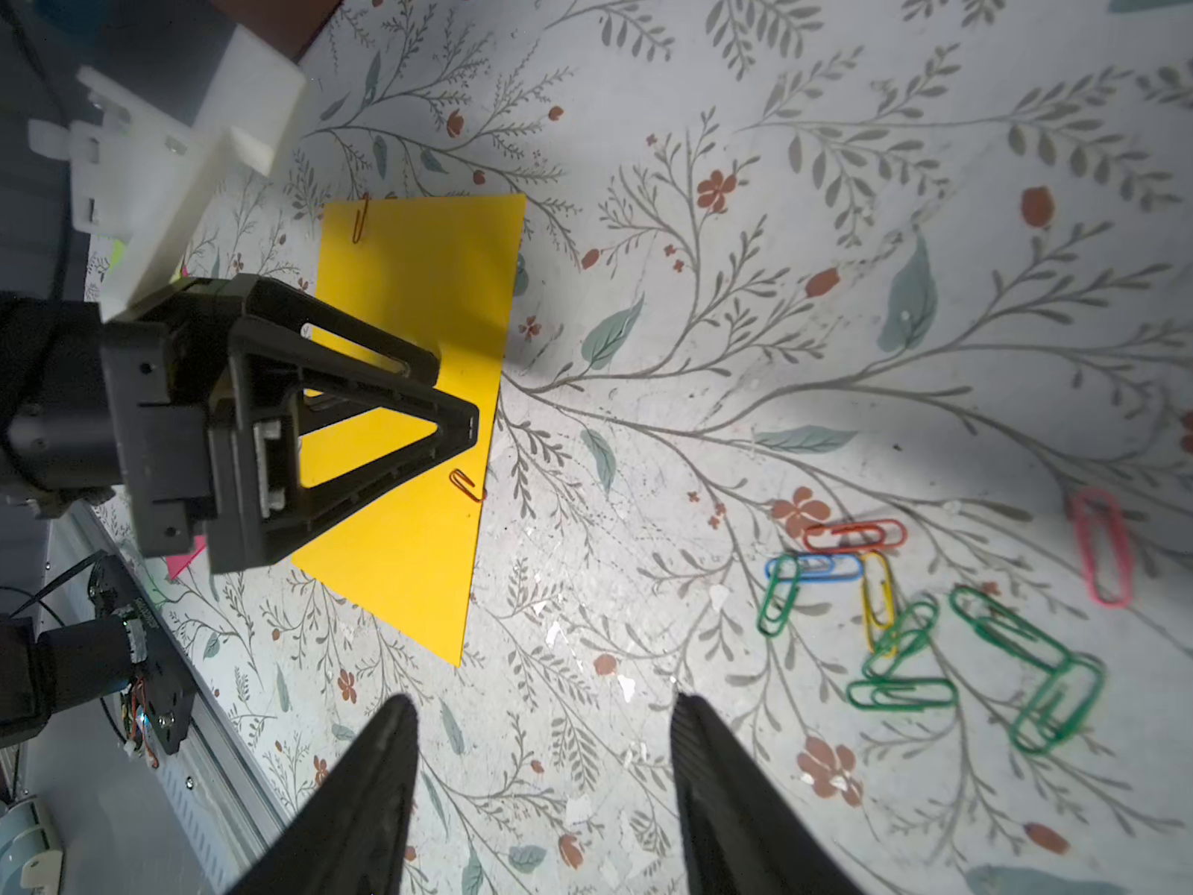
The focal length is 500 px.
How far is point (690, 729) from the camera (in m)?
0.08
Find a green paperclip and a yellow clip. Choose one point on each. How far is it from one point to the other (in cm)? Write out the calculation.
Green paperclip: at (1056, 729), depth ≈ 13.0 cm
Yellow clip: at (877, 626), depth ≈ 15.0 cm
Gap across the image ≈ 3.8 cm
Depth gap = 15.0 − 13.0 = 2.0 cm
Distance = √(gap across the image² + depth gap²) = √(3.8² + 2.0²) = 4.3 cm
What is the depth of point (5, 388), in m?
0.14
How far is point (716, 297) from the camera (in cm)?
17.4
